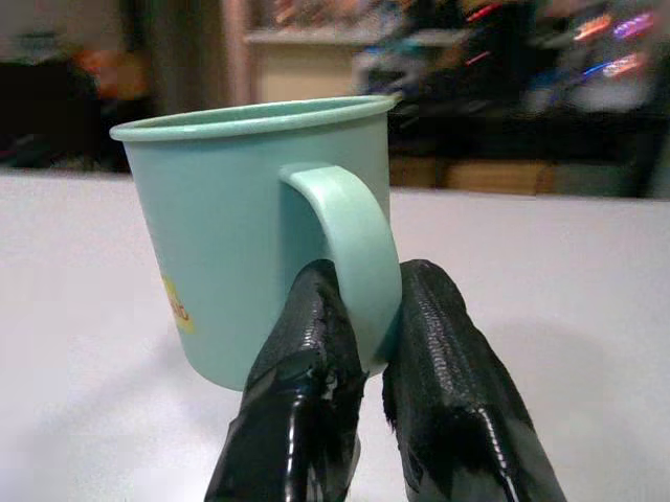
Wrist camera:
how far is it point (340,203) to point (326,230)
Report lengths in centimeters. Number only.
0.6
how far is it point (264,154) to point (176,431)
Report lengths in centimeters. Number only.
20.0
how far is it point (196,439) to point (620,407)
Report lengths in centimeters. Number only.
25.0
